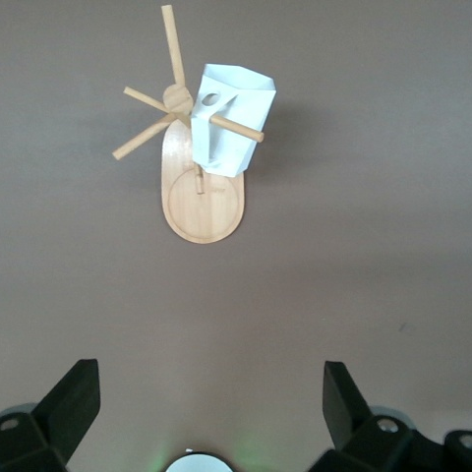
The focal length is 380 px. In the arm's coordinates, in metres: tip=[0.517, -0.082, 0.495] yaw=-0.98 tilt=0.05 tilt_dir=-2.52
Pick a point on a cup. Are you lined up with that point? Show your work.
Cup: at (228, 151)
Spot straight below the gripper: (228, 235)
Gap right in the picture ≈ 0.006 m
Gap up in the picture ≈ 0.121 m
Picture right, in the arm's axes = (cos(yaw), sin(yaw)) = (cos(-0.98), sin(-0.98)) = (0.557, -0.830)
Picture up, in the arm's axes = (-sin(yaw), cos(yaw)) = (0.830, 0.557)
Move = gap right × picture right + gap up × picture up = 0.006 × (0.557, -0.830) + 0.121 × (0.830, 0.557) = (0.104, 0.062) m
New position = tip + move = (0.517, -0.082) + (0.104, 0.062) = (0.621, -0.020) m
Distance to move = √(0.104² + 0.062²) = 0.121 m
Lined up (within 0.02 m)? 0.121 ≥ 0.02, so no
